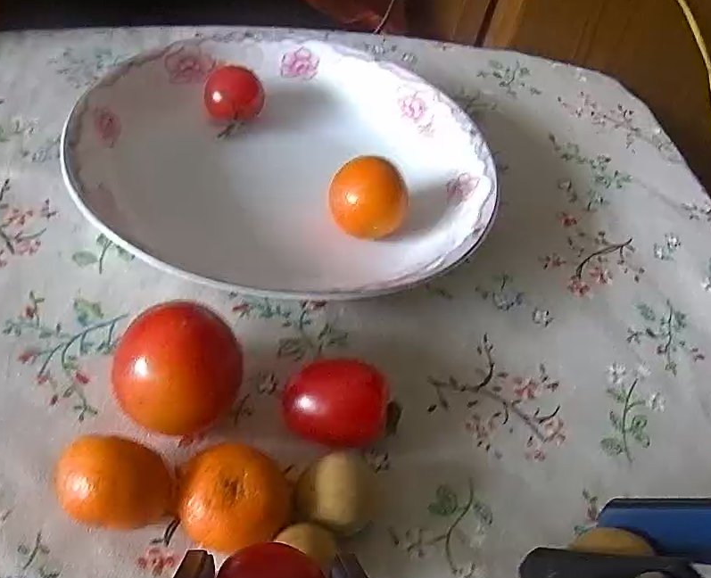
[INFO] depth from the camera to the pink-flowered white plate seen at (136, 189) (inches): 11
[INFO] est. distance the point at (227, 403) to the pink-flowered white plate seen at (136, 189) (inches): 5
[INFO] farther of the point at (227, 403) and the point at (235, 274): point at (235, 274)
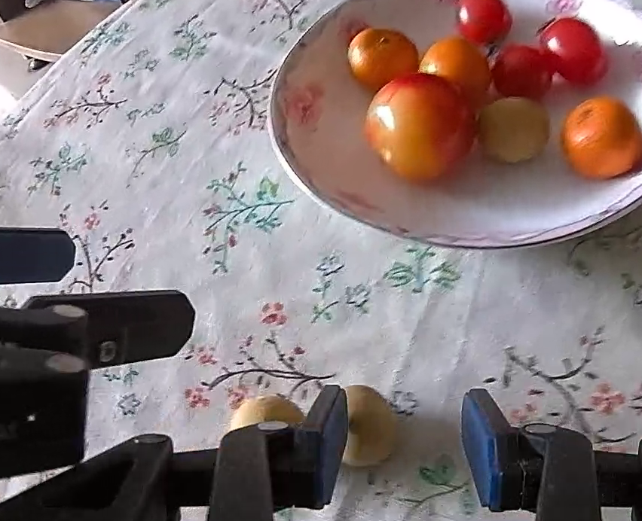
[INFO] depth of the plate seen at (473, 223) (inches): 8
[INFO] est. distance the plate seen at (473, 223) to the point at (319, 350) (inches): 3
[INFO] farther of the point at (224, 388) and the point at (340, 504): point at (224, 388)
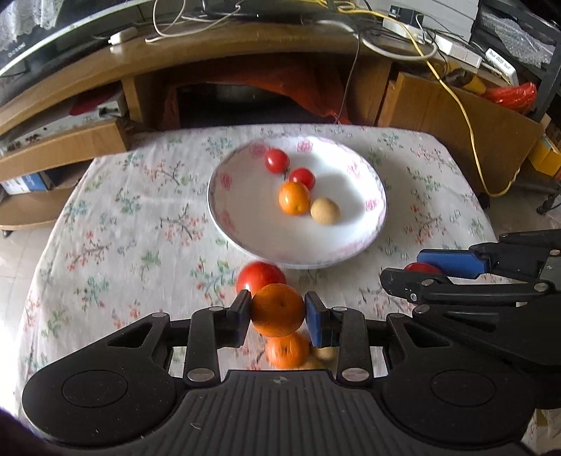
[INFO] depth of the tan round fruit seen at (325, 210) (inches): 10
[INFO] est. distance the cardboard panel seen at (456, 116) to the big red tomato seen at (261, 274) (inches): 17
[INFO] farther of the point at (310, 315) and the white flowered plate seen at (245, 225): white flowered plate seen at (245, 225)
